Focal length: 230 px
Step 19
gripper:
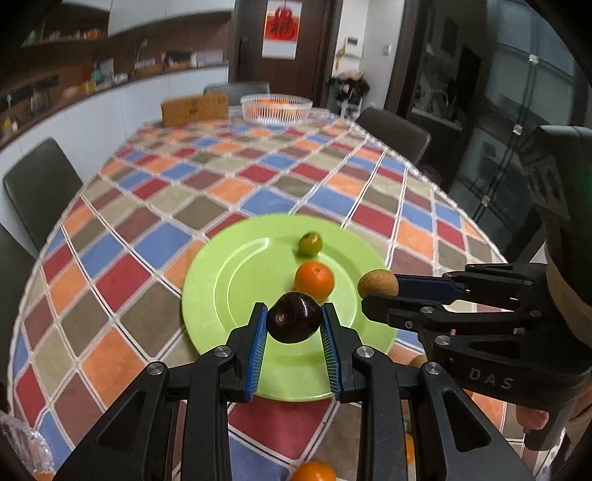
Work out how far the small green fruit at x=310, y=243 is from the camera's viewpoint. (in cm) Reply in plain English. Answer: Maybe 26 centimeters.
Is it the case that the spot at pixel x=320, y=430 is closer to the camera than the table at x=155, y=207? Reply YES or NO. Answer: YES
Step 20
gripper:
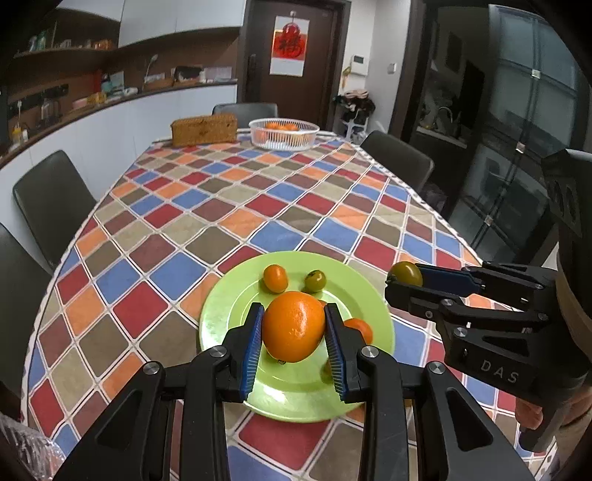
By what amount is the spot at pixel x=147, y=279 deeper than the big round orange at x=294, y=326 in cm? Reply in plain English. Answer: Something like 18 centimeters.
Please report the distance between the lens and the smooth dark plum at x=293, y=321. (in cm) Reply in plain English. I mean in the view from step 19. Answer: The camera is 10 centimeters from the smooth dark plum at x=293, y=321.
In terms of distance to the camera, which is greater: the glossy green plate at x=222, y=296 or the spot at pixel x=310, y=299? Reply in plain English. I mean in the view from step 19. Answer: It's the glossy green plate at x=222, y=296.
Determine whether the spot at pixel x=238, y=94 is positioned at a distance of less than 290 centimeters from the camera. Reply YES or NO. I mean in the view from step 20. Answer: YES
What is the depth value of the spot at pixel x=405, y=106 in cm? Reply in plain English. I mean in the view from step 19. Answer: It's roughly 147 centimeters from the lens.
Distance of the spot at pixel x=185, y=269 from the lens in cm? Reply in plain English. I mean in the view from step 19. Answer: 24 centimeters from the camera.
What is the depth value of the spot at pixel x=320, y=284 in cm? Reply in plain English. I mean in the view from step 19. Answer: About 21 centimeters.
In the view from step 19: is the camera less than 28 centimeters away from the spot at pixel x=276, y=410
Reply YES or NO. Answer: YES
